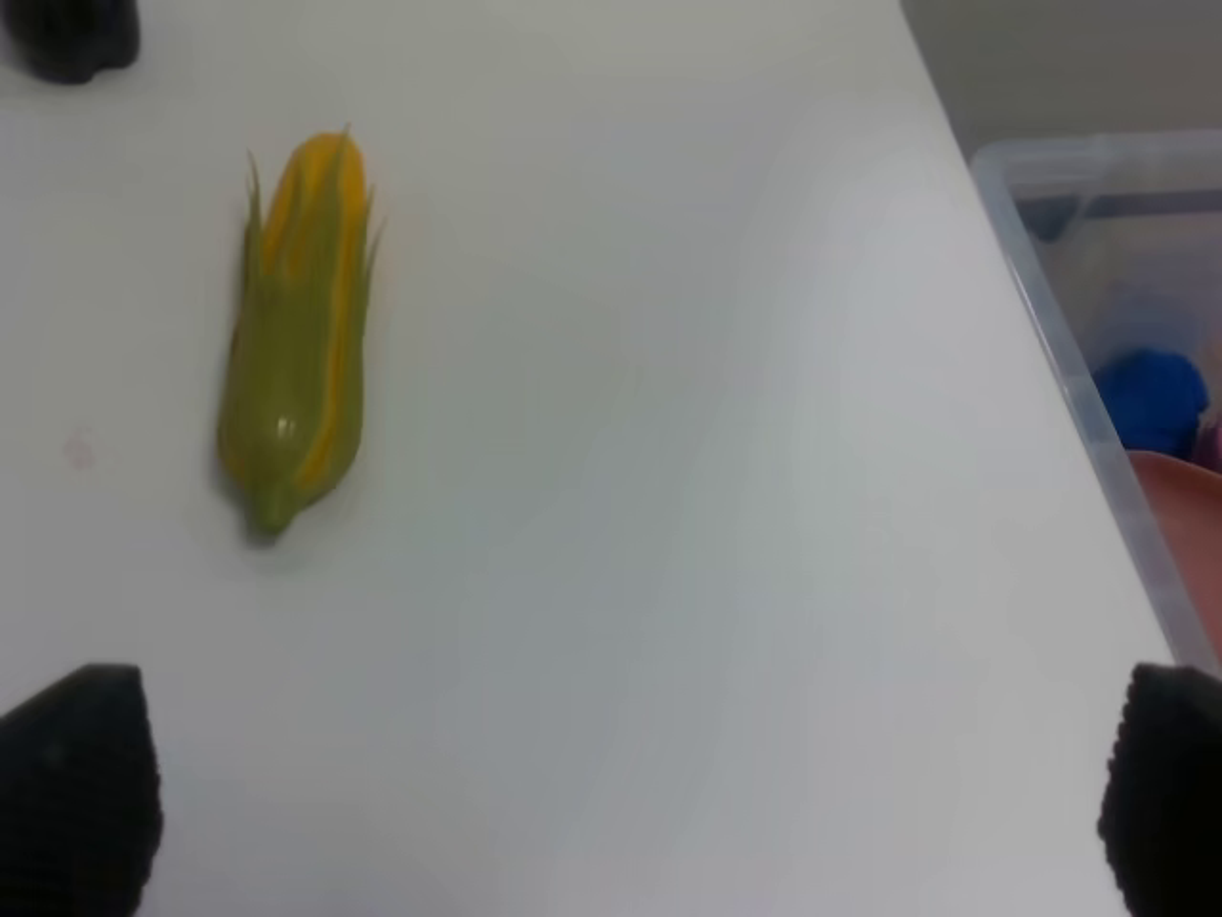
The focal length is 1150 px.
I'm curious how wide the corn cob is. Use inches.
approx. 1.9 inches
